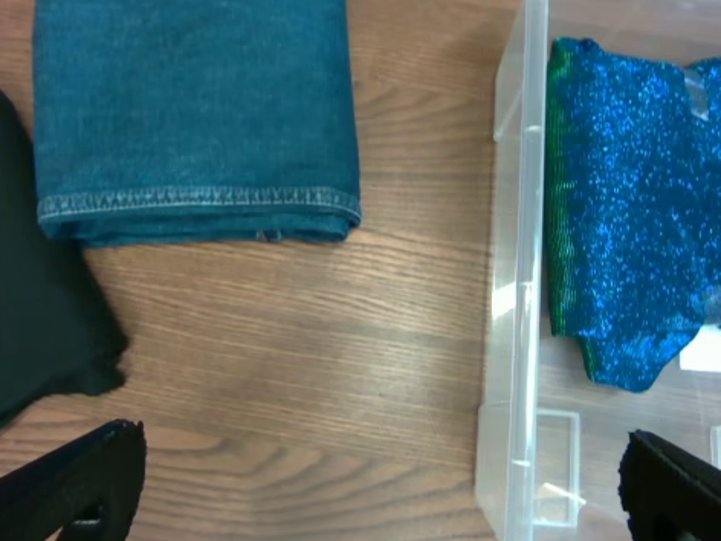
- camera to the surface at column 350, row 370 distance pls
[mm] No need to be exact. Write numbers in words.
- Three hundred fifty-one millimetres
- camera to the surface at column 443, row 32 distance pls
[mm] No need to be exact. Write numbers in words.
- Four hundred nine millimetres
- camera to the surface at column 141, row 324 distance pls
[mm] No need to be exact. Write numbers in words.
- Three hundred fifty-five millimetres
